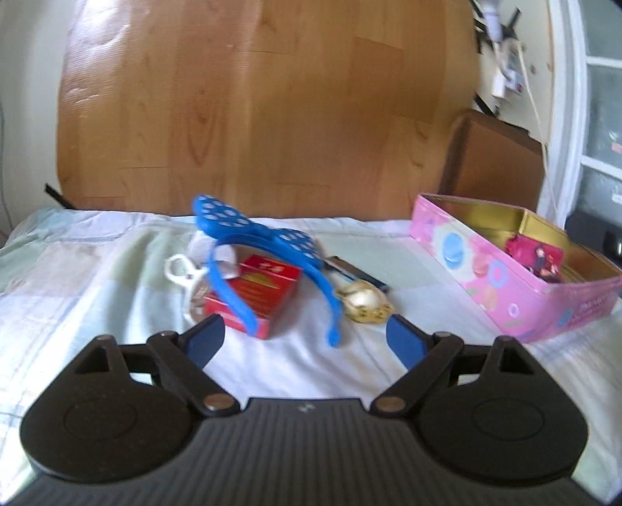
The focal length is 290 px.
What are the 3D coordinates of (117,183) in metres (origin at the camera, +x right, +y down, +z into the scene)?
(-0.306, -0.110, 0.399)

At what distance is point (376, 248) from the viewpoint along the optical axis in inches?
15.66

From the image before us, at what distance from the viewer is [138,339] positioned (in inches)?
7.39

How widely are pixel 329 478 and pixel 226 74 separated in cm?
45.2

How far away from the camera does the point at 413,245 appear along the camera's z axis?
0.427 m

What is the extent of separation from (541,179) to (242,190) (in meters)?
0.722

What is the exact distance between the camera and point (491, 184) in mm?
509

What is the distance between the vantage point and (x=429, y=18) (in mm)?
355

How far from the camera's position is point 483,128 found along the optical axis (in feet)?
1.479

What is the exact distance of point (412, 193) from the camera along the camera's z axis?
0.511 meters

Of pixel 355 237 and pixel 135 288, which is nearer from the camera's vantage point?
pixel 135 288

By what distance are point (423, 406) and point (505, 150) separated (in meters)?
0.631

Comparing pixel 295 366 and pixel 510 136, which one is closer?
pixel 295 366

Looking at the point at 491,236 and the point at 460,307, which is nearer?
the point at 460,307

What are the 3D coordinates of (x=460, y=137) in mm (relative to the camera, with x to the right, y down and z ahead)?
(295, -213, 458)

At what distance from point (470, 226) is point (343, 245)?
28.9cm

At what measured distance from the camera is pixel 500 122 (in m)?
0.462
